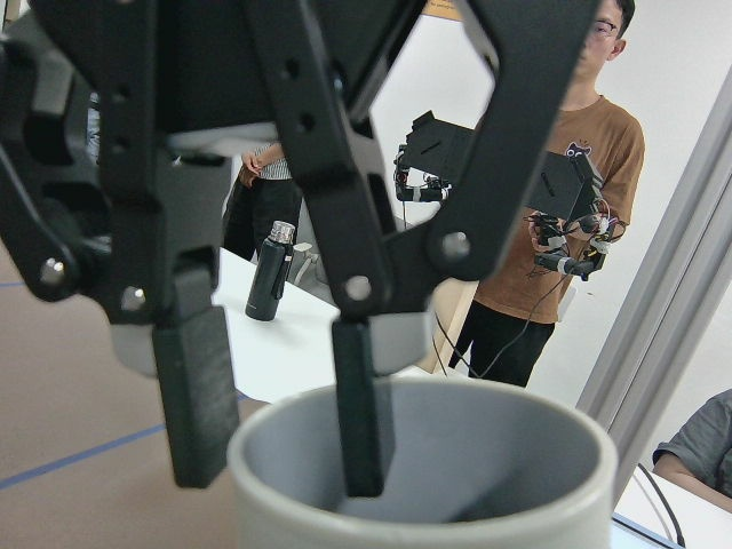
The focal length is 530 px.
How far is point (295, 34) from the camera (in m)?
0.087
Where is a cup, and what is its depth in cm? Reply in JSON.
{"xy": [499, 468], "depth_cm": 14.9}
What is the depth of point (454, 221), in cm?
9.3
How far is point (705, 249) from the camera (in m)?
0.401
